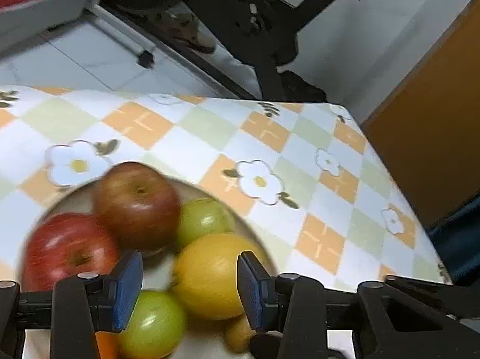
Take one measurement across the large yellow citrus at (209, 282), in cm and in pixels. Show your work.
True size: about 5.6 cm
Edges: (204, 320), (217, 233)
Apparent size = sqrt((217 - 204)^2 + (320 - 233)^2) = 88 px
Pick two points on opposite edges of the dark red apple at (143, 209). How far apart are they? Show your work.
True size: about 6.2 cm
Edges: (91, 195), (180, 219)
Apparent size = sqrt((180 - 91)^2 + (219 - 195)^2) = 92 px
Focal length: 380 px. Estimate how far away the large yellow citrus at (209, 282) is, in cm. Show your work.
Distance = focal length * true size / apparent size = 380 * 5.6 / 88 = 24.2 cm
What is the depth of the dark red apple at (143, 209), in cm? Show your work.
Distance = focal length * true size / apparent size = 380 * 6.2 / 92 = 25.6 cm
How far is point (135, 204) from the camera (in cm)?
24.4
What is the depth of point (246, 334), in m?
0.25
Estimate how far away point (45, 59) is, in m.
1.09
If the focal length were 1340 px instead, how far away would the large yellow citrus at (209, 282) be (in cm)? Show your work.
Distance = focal length * true size / apparent size = 1340 * 5.6 / 88 = 85.3 cm
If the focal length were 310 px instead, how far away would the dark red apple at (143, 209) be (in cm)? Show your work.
Distance = focal length * true size / apparent size = 310 * 6.2 / 92 = 20.9 cm
